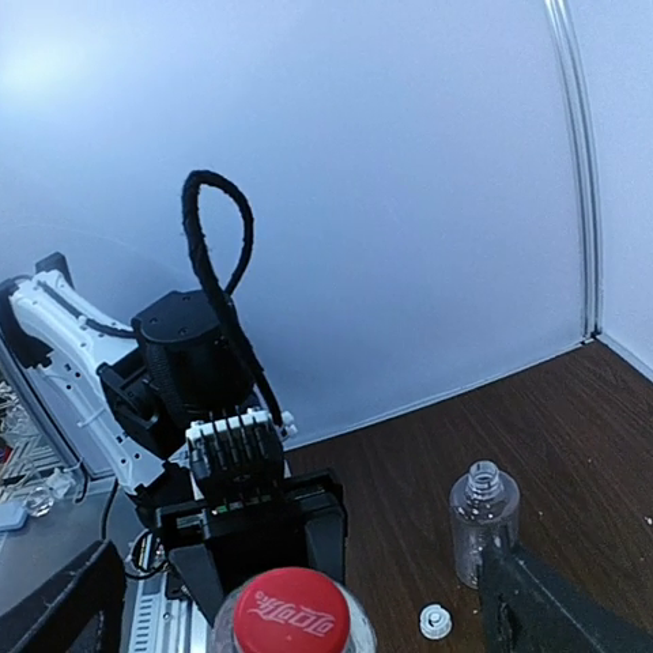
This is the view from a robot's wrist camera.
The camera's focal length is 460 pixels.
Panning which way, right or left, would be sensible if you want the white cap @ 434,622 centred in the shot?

right

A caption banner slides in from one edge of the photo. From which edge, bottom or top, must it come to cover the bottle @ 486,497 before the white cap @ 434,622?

top

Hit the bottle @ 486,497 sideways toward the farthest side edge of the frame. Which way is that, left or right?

left

